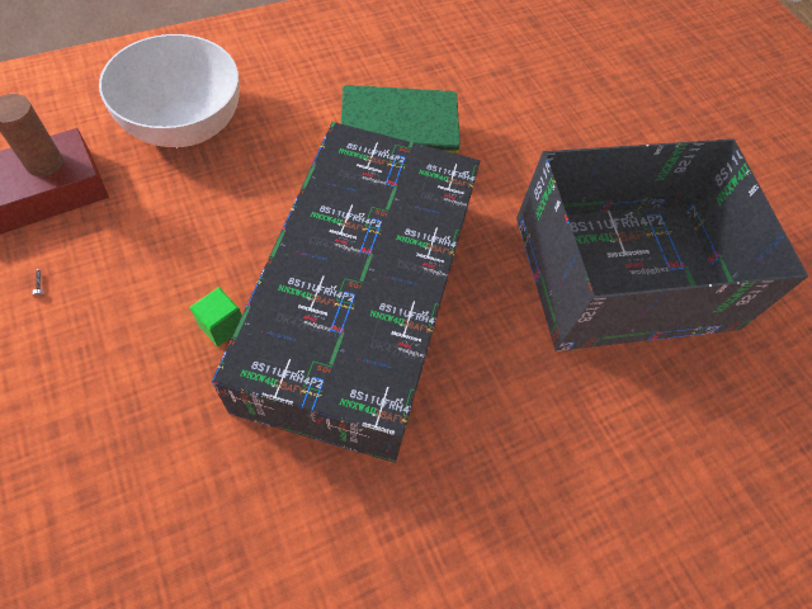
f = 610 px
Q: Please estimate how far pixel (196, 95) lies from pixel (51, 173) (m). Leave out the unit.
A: 0.139
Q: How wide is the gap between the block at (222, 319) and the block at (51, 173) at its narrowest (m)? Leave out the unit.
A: 0.137
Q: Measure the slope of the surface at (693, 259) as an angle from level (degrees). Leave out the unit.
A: 0
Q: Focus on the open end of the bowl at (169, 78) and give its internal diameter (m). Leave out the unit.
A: 0.101
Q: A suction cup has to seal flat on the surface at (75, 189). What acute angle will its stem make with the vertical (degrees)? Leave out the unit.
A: 89
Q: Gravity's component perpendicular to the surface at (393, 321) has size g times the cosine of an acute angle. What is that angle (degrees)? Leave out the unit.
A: 0
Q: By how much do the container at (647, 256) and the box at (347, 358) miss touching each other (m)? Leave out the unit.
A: 0.040
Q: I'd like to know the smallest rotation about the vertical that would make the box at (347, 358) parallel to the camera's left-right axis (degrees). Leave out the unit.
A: 75
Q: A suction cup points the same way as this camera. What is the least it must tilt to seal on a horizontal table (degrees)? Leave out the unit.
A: 29
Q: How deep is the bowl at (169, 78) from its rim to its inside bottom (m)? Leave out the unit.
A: 0.044
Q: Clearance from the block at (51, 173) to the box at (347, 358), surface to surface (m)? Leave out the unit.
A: 0.156
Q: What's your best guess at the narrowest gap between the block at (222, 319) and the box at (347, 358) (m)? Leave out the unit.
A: 0.014
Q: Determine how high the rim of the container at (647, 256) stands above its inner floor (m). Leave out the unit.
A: 0.076
